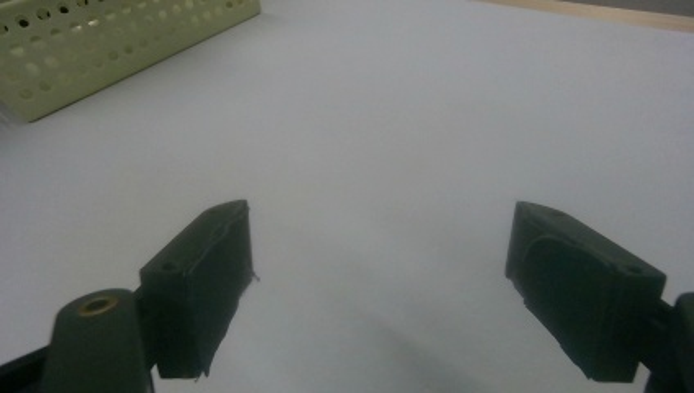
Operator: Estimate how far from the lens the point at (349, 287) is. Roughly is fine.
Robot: 7 inches
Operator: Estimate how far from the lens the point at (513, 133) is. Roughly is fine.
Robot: 9 inches
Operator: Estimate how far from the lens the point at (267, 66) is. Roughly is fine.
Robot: 13 inches
